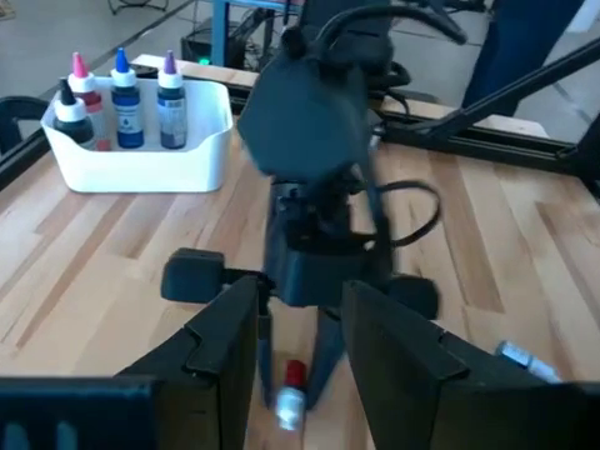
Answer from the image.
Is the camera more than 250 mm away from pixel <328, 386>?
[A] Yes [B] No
A
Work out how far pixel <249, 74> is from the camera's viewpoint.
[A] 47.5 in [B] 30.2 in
B
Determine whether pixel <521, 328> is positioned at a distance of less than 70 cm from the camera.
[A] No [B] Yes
B
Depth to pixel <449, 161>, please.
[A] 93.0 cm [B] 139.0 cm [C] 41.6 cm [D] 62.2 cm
D
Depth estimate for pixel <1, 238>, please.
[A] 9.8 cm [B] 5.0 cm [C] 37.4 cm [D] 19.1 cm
C
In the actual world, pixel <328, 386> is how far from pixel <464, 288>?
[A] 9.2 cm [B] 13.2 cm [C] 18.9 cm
C
